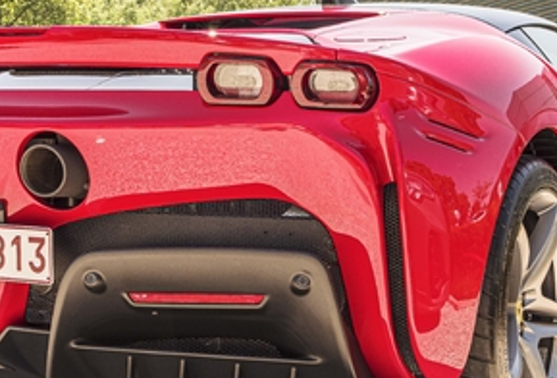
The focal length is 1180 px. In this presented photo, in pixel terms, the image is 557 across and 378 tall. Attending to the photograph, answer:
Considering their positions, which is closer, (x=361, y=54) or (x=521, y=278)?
(x=361, y=54)

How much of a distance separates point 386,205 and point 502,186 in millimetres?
410

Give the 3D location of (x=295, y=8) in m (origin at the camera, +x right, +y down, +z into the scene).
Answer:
(0.05, -0.57, 3.75)

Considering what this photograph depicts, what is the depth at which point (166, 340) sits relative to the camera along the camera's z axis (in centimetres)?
258

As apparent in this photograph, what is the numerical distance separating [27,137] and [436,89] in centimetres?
91

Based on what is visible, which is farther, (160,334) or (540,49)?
(540,49)

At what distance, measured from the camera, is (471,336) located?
2626 mm

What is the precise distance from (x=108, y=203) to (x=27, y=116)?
0.30 m

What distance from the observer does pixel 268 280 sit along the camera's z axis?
2.41 metres

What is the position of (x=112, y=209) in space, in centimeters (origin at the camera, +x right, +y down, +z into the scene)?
(-36, 4, 255)

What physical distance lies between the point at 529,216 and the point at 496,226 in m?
0.32

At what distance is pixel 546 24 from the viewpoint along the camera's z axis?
388 cm

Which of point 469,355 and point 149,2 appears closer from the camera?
point 469,355

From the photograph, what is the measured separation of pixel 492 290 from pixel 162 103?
86 cm

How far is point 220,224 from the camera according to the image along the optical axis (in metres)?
2.50

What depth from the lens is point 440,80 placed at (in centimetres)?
260

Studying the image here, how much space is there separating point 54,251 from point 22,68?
504 mm

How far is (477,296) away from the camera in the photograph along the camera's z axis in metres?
2.63

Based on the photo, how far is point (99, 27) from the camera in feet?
8.86

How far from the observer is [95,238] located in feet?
8.53

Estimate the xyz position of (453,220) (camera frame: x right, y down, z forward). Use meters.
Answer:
(0.37, 0.07, 2.53)

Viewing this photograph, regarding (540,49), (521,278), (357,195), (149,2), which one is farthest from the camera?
(149,2)

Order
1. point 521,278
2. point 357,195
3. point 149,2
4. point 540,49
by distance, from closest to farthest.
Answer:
point 357,195 < point 521,278 < point 540,49 < point 149,2
